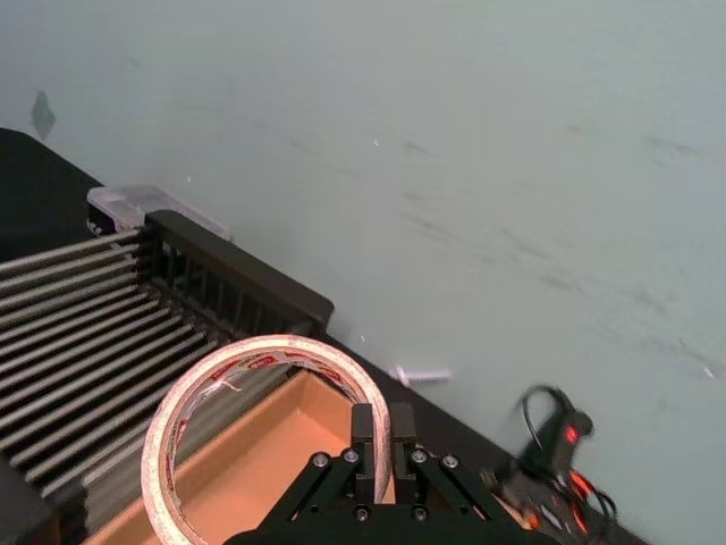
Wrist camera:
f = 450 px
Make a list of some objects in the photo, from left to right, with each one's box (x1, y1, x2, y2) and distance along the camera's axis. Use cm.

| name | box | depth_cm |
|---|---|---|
| clear plastic box | [87, 185, 231, 241] | 51.6 |
| black device with cable | [484, 385, 617, 545] | 32.7 |

